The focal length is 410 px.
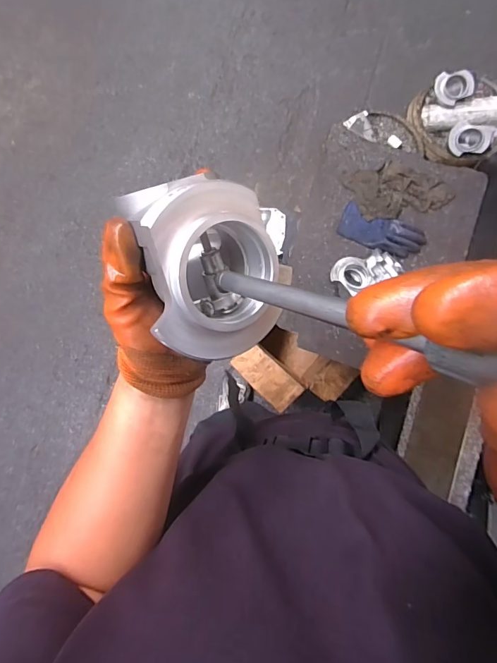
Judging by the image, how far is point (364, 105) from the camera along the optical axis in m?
1.806

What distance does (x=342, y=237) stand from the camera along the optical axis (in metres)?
1.156

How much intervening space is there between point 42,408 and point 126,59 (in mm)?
1733

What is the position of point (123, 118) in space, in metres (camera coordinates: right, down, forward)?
(-0.610, -1.035, 1.770)

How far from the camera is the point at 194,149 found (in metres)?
1.776

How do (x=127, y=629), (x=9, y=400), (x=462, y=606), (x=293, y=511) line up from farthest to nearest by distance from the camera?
(x=9, y=400)
(x=293, y=511)
(x=462, y=606)
(x=127, y=629)

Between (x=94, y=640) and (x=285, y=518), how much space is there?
6.27 inches

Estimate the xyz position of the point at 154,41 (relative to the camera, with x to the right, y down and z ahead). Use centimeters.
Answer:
(-48.6, -149.8, 183.4)

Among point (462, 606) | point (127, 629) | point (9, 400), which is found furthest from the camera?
point (9, 400)

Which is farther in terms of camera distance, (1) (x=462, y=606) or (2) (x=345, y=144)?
(2) (x=345, y=144)

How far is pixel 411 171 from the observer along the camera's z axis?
3.910 feet

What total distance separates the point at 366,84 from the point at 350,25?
353 mm

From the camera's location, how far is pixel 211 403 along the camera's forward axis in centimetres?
83.3

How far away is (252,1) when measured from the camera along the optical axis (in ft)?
5.951

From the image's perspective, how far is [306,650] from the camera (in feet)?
0.867

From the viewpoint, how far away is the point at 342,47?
185.5cm

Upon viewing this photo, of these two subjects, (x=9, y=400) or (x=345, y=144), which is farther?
(x=9, y=400)

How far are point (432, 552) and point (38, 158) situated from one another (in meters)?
2.042

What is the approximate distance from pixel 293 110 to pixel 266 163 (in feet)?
0.913

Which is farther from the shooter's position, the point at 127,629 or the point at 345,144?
the point at 345,144

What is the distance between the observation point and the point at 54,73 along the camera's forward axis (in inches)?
69.86

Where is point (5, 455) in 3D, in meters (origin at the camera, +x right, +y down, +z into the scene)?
(-1.025, 0.502, 1.712)

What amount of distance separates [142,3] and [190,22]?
33.1 cm
